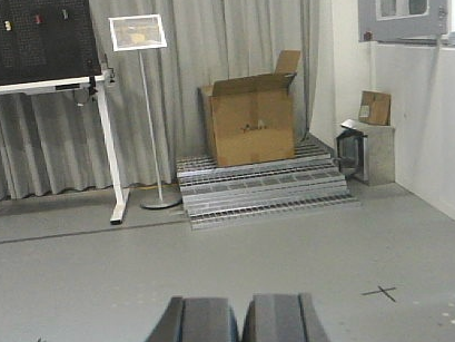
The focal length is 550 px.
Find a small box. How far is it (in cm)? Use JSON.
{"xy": [375, 111], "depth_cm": 339.6}
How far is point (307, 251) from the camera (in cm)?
256.6
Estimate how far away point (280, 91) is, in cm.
328.7
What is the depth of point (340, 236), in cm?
269.8
